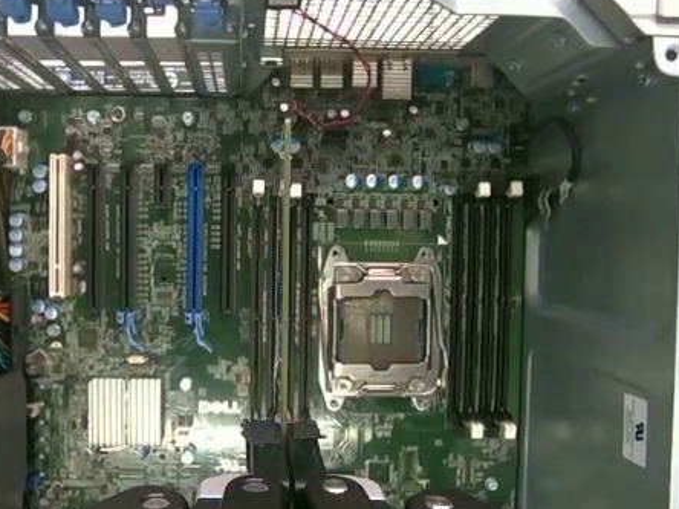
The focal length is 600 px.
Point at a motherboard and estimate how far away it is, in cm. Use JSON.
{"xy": [230, 262], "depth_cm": 36.9}
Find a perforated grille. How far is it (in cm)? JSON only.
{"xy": [375, 23], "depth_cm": 29.5}
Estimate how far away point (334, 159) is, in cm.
37.4
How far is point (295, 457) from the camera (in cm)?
12.8
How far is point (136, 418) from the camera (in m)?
0.370
